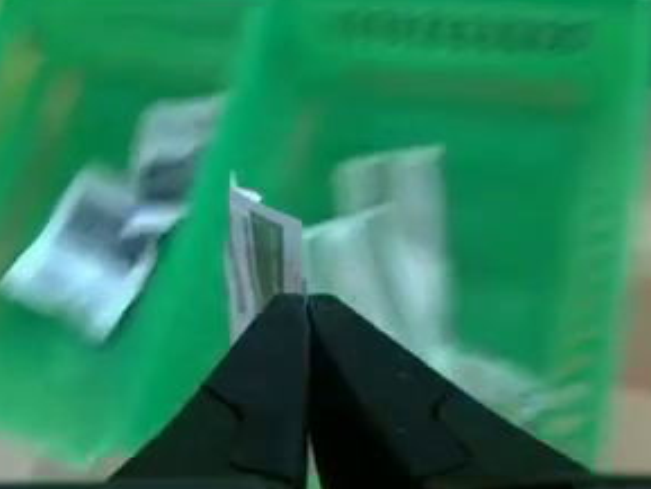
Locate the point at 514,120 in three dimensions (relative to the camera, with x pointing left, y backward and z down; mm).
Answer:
(-63, -250, -42)

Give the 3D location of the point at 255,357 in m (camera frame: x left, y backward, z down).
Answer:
(0.008, -0.082, 0.012)

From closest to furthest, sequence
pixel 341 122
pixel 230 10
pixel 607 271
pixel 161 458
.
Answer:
pixel 161 458 → pixel 607 271 → pixel 230 10 → pixel 341 122

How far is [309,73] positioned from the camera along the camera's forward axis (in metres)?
0.253

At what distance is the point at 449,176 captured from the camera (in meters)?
0.250

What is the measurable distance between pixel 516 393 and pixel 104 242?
15.4 centimetres

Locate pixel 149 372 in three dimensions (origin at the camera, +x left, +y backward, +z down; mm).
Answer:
(48, -198, 35)

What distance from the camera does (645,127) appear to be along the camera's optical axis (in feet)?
0.595

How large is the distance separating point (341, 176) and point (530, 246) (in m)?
0.066

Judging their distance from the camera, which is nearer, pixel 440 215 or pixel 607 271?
pixel 607 271

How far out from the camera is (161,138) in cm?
28.1

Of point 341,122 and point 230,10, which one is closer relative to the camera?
point 230,10

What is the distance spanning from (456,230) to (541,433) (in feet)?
0.219

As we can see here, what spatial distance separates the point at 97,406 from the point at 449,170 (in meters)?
0.141

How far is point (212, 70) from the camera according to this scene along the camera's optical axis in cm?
27.3

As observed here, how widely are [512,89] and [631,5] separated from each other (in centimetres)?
5.1

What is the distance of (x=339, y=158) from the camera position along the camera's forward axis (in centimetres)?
26.2

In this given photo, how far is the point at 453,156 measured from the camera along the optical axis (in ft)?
0.827

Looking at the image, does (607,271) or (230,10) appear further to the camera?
(230,10)

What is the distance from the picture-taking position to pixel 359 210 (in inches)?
9.95

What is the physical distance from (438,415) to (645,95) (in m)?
0.141

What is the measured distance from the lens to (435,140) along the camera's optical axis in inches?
10.05

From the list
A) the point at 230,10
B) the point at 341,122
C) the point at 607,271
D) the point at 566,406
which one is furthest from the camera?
the point at 341,122
